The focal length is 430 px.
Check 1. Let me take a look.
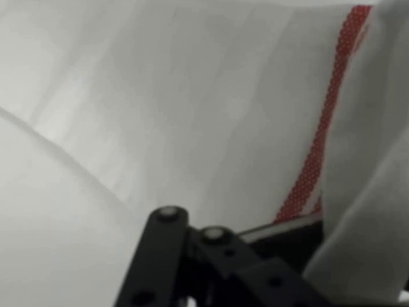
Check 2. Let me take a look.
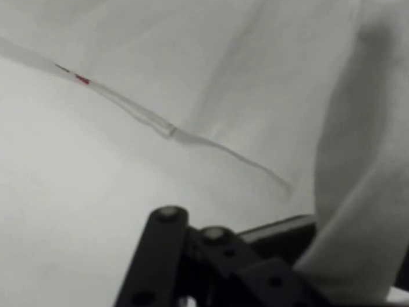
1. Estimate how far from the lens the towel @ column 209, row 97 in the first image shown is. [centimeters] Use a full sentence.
The distance from the camera to the towel @ column 209, row 97 in the first image shown is 40.4 cm.
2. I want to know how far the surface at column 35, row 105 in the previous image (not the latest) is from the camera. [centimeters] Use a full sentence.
The camera is separated from the surface at column 35, row 105 in the previous image (not the latest) by 40.2 cm.
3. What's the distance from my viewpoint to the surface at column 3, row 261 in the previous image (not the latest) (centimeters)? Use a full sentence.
Seen from the camera, the surface at column 3, row 261 in the previous image (not the latest) lies at a depth of 46.2 cm.
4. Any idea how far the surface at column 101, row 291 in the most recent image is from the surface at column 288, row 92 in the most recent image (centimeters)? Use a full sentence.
Taking depth into account, the surface at column 101, row 291 in the most recent image and the surface at column 288, row 92 in the most recent image are 22.4 cm apart.
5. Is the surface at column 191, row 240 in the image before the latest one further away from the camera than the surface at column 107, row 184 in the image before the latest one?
No.
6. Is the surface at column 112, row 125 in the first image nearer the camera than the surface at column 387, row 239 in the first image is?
No.
